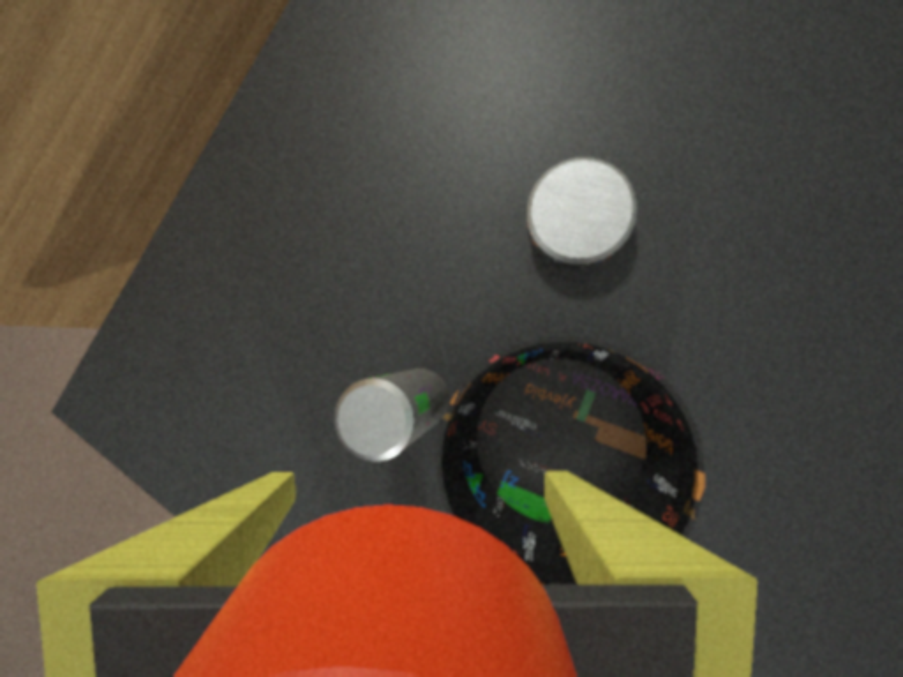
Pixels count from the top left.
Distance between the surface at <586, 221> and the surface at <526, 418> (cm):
17.1 cm
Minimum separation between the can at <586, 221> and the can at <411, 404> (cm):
13.8 cm
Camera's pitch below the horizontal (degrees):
80°
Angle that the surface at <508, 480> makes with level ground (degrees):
0°
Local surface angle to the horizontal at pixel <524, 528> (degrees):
71°
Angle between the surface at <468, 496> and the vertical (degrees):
9°
